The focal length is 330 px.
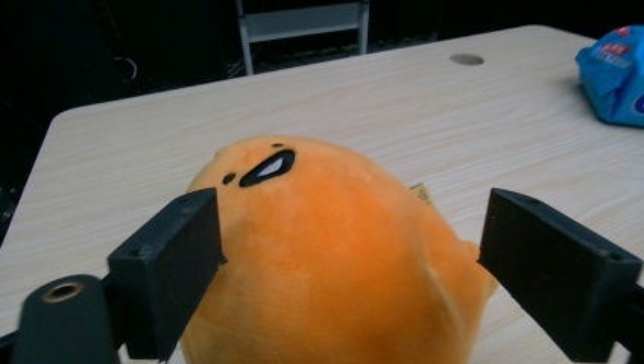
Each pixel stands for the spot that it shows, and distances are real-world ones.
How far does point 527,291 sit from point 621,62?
14.95 inches

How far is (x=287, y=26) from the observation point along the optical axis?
193.8cm

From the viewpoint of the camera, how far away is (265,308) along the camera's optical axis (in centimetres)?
9.0

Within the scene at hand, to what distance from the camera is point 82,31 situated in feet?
3.958

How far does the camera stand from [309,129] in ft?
1.152

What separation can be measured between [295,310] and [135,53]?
192.5 cm

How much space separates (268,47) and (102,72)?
116.4cm

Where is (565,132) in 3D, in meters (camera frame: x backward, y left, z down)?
(-0.335, -0.250, -0.051)

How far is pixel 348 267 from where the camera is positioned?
0.303 ft

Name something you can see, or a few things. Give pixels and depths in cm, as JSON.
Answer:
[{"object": "plush", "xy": [327, 251], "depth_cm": 9.4}]

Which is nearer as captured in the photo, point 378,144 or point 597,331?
point 597,331

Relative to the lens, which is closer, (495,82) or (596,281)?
(596,281)

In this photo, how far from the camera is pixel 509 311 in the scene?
192 mm

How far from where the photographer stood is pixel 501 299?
0.198m

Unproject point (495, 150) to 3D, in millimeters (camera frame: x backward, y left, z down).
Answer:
(-314, -166, -30)

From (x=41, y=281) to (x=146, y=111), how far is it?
234 mm

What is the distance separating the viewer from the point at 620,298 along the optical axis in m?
0.063

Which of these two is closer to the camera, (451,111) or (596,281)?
(596,281)
